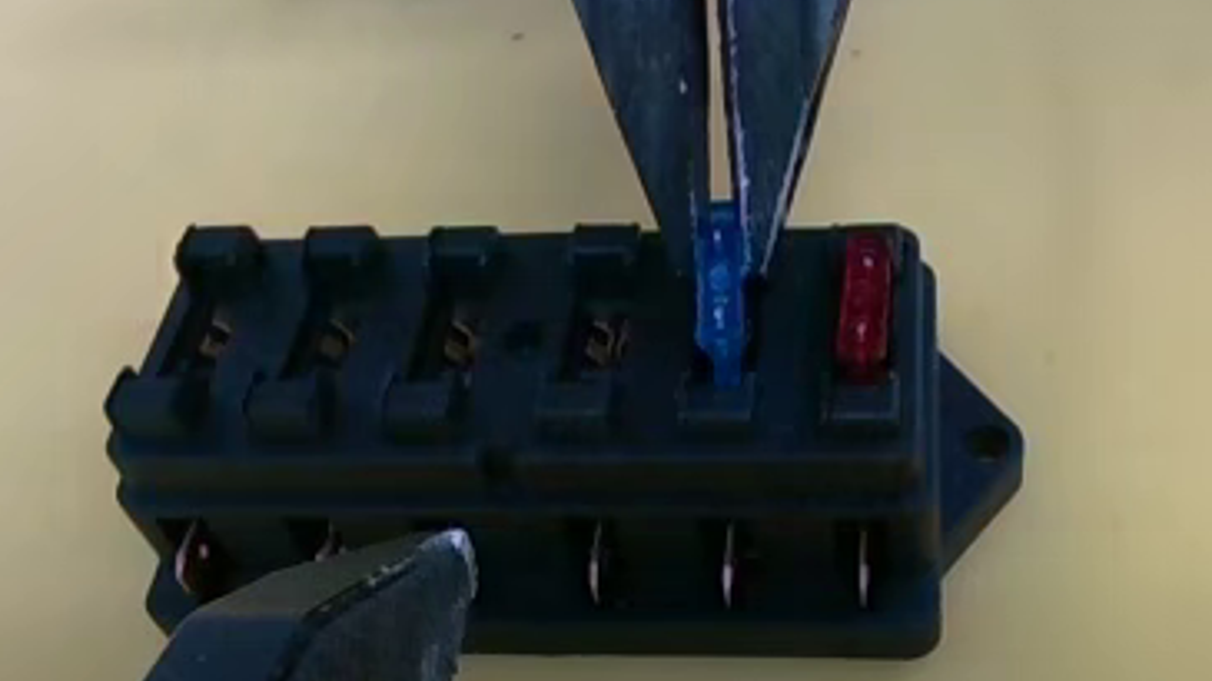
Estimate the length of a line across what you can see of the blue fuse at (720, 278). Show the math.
Real span ≈ 2.2 cm
Endpoints: (720, 204), (720, 387)
Apparent span = 387 - 204 = 183 px
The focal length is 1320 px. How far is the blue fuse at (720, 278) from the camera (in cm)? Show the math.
Distance from the camera = focal length × real span / apparent span = 1320 × 2.2 / 183 = 15.9 cm
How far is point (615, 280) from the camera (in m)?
0.16
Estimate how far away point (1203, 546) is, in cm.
16.0
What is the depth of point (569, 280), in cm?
15.8
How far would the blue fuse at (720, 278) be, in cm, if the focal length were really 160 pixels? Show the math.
Distance from the camera = focal length × real span / apparent span = 160 × 2.2 / 183 = 1.9 cm
